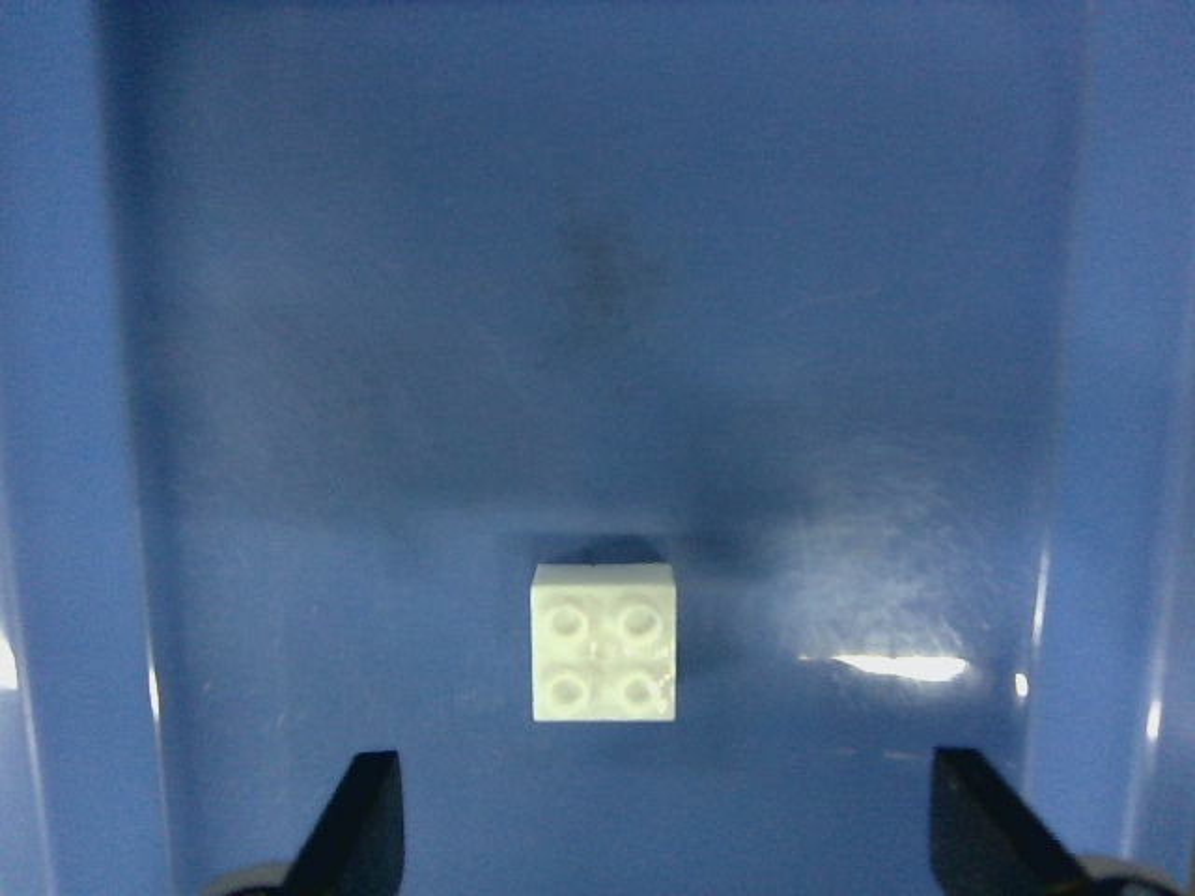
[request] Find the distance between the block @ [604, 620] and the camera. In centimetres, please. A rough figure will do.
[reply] 19 cm
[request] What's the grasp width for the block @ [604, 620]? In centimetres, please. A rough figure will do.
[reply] 3 cm
